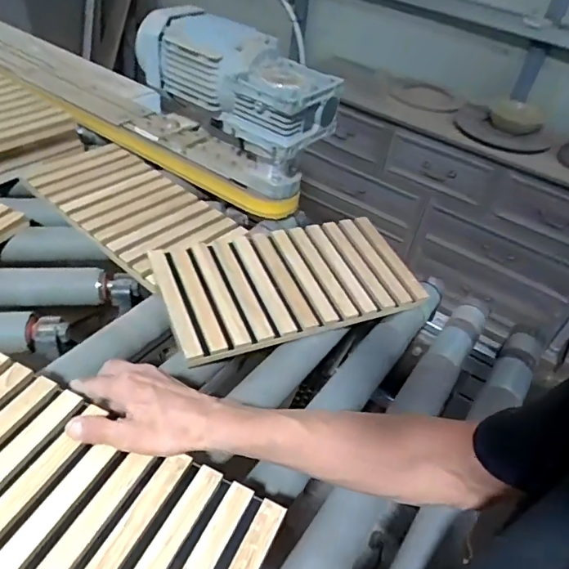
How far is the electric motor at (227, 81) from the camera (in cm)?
78.4
